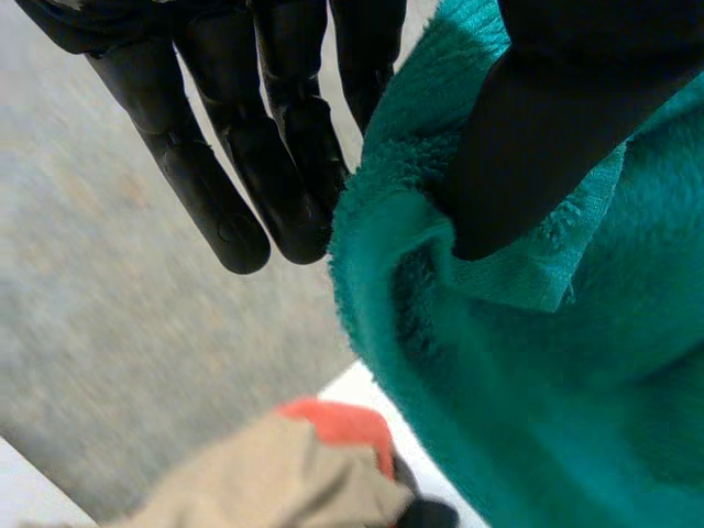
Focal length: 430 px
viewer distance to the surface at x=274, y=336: 65.2 cm
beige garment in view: 1
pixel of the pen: Pen not visible
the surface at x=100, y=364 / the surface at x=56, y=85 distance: 36.6 cm
